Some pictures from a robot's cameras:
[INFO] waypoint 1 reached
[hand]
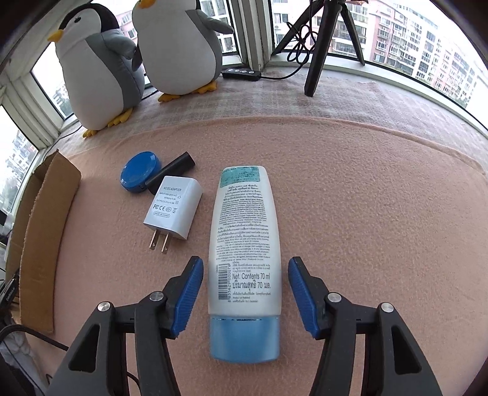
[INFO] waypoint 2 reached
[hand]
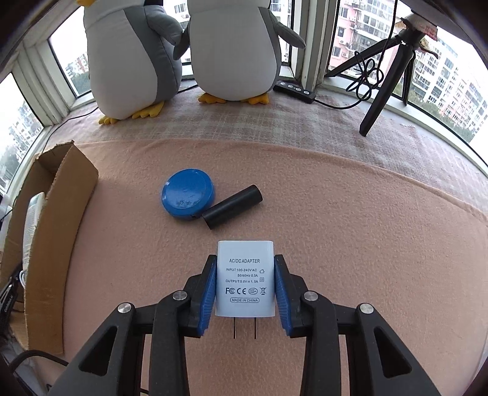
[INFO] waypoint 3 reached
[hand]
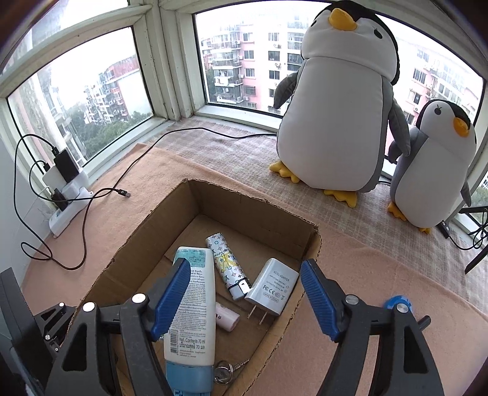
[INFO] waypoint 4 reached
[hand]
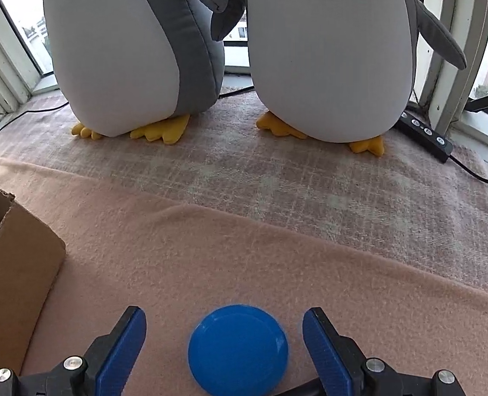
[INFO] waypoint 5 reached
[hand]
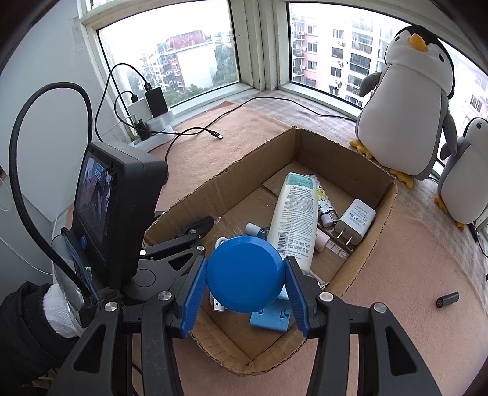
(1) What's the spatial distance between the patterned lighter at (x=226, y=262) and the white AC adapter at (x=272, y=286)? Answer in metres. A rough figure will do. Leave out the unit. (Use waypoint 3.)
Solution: 0.06
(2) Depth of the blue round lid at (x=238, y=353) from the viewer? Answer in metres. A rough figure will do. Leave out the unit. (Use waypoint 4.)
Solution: 0.11
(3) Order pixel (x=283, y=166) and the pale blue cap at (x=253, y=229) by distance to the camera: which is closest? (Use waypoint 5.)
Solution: pale blue cap at (x=253, y=229)
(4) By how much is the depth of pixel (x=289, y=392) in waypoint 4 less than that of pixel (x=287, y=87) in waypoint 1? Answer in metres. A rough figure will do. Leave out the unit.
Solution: 0.13
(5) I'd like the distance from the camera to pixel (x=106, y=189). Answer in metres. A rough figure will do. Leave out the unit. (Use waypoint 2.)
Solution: 0.19
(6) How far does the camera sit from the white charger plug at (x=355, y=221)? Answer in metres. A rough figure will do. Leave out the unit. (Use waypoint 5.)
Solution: 0.19
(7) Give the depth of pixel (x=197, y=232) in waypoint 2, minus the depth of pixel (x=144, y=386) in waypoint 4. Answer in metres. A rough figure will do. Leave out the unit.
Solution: 0.05
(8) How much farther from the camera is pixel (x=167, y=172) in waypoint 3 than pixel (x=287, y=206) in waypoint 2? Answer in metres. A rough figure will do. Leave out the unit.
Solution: 0.16
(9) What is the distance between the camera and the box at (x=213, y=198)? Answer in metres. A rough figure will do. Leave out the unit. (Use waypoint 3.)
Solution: 0.22
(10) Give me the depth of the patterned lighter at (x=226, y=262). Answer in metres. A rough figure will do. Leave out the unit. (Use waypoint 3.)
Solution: 0.20
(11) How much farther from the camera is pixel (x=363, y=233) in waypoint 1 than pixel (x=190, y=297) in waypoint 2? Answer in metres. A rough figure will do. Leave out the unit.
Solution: 0.05
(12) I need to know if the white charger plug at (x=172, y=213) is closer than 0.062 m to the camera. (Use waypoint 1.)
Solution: No.
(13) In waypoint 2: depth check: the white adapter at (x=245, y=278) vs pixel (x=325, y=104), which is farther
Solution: pixel (x=325, y=104)
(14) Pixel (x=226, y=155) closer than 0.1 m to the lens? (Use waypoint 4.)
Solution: No.
